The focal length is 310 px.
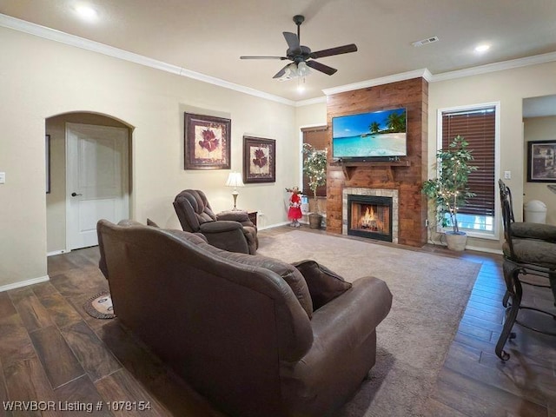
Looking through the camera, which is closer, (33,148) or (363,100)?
(33,148)

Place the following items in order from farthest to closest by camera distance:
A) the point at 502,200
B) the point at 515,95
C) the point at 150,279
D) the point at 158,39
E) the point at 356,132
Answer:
the point at 356,132, the point at 515,95, the point at 158,39, the point at 502,200, the point at 150,279

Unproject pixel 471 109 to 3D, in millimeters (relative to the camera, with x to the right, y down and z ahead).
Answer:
(3166, -1629, 5035)

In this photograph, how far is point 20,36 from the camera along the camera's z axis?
3430mm

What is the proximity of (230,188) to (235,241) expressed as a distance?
2.14m

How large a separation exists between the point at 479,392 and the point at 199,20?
4.12 m

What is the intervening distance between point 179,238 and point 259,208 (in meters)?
5.13

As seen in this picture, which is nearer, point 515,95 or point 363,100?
point 515,95

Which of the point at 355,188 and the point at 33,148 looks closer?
the point at 33,148

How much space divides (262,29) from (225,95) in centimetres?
227

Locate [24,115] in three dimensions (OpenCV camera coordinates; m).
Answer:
(-2.86, -1.04, 3.47)

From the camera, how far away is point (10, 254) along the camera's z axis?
3.44m

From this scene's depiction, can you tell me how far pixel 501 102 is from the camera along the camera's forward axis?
474 cm

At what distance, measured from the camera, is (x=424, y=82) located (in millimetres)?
5234

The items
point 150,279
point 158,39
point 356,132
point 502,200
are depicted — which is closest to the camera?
point 150,279

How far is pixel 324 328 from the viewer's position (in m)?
1.32

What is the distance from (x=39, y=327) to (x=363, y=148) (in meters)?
5.23

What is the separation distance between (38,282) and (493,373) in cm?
448

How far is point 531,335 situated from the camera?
241 cm

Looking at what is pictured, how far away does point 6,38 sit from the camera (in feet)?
11.0

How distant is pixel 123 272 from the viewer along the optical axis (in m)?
2.24

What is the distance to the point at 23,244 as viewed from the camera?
353 centimetres

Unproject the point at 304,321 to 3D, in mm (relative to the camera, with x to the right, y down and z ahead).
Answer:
(99, 421, 1149)
